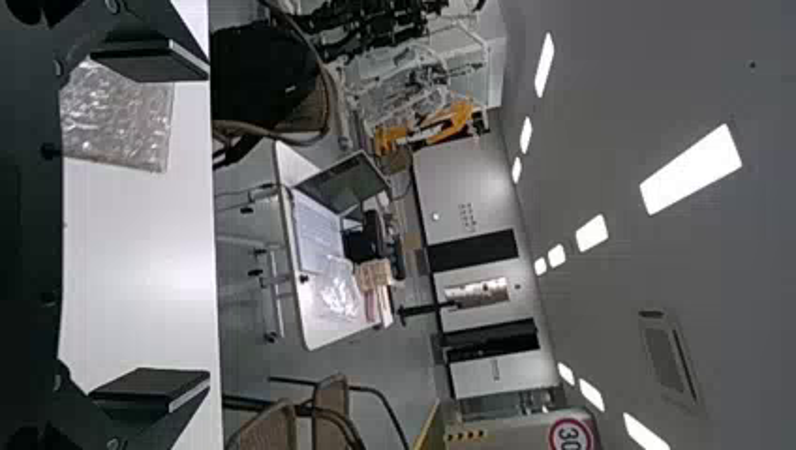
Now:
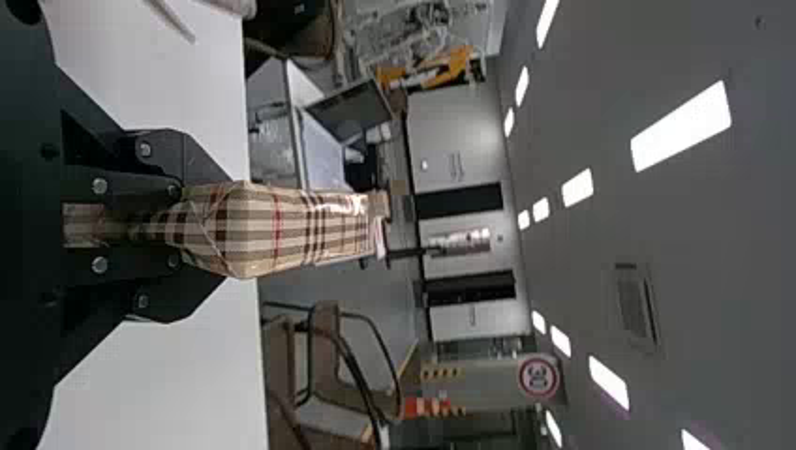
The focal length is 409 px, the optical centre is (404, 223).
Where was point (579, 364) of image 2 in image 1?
[615, 424]
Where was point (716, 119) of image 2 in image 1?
[724, 161]
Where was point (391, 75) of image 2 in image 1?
[397, 133]
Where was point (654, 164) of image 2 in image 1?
[667, 206]
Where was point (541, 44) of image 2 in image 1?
[541, 95]
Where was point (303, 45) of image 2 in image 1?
[296, 122]
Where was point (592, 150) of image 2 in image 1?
[601, 196]
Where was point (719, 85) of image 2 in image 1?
[723, 129]
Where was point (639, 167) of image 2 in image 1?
[652, 211]
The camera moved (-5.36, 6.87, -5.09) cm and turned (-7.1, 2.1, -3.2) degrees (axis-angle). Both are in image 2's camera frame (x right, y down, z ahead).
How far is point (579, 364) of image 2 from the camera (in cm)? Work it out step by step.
Match in image 1: (615, 424)
Lens distortion: small
Corrected for the turn = (615, 424) rotated by (7.1, -2.1, 3.2) degrees = (577, 372)
Disparity in y = 372 - 364 = 8 px, too small to triangulate
Estimated depth ≈ 611.7 cm
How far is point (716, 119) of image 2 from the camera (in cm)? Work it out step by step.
Match in image 1: (724, 161)
Lens distortion: small
Corrected for the turn = (724, 161) rotated by (7.1, -2.1, 3.2) degrees = (712, 128)
Disparity in y = 128 - 119 = 9 px, too small to triangulate
Estimated depth ≈ 238.4 cm
